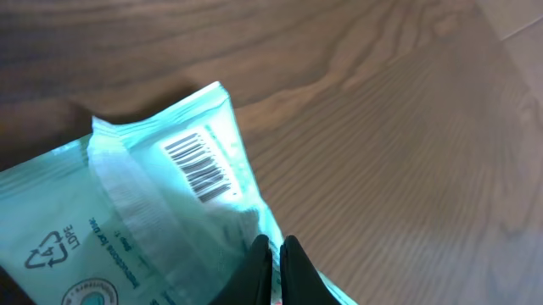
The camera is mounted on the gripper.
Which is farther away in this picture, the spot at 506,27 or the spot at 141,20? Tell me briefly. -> The spot at 506,27 is deeper.
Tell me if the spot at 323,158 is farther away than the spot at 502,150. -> No
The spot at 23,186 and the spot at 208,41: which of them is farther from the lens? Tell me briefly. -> It would be the spot at 208,41.
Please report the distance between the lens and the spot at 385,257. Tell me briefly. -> 16.0 centimeters.
